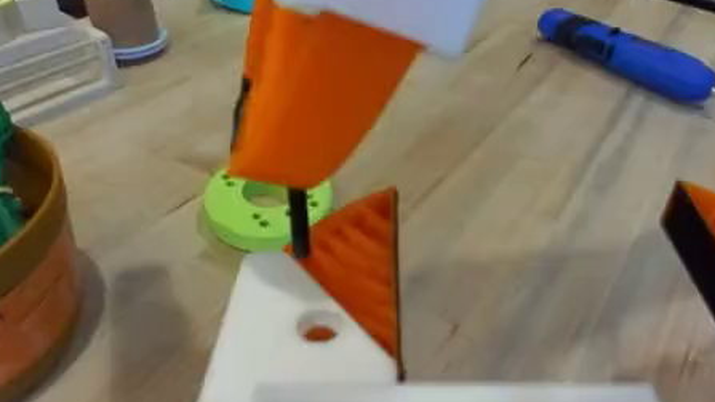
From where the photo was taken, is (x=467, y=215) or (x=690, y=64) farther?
(x=690, y=64)

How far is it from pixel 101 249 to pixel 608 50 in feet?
1.712

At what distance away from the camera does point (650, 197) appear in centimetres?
45.8

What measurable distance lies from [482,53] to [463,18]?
578mm

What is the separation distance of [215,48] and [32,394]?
395mm

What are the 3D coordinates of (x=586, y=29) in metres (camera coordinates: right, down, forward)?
(0.254, -0.190, 0.626)

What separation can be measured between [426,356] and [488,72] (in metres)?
0.365

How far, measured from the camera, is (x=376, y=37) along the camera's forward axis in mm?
94

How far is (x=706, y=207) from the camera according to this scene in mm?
149

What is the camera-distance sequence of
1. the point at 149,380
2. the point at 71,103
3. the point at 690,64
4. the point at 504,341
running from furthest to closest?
the point at 690,64
the point at 71,103
the point at 504,341
the point at 149,380

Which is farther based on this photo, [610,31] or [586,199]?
[610,31]

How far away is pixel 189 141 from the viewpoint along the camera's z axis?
48.2 cm

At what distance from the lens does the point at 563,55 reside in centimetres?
64.9

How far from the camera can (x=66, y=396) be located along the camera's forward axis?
0.310m

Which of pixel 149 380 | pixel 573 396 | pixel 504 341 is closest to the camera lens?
pixel 573 396

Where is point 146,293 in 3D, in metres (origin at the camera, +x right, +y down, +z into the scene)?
(-0.127, 0.056, 0.362)

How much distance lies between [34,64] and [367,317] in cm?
47.7

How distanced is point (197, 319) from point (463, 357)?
156mm

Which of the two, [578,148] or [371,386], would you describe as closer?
[371,386]

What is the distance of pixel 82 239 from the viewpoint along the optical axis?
395mm

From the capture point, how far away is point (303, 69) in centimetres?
9.8

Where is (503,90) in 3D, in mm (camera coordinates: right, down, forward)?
(148, -112, 578)

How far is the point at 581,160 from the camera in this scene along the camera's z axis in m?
0.492
